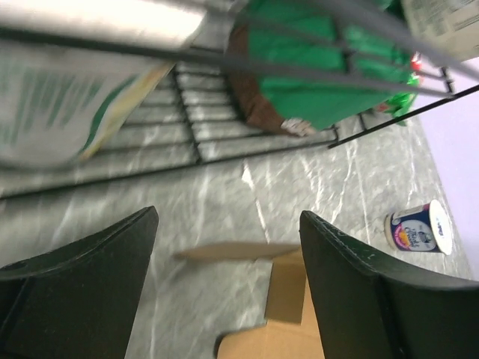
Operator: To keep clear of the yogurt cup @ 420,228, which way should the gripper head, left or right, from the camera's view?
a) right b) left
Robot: b)
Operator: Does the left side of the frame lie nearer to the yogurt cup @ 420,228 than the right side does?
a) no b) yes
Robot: a)
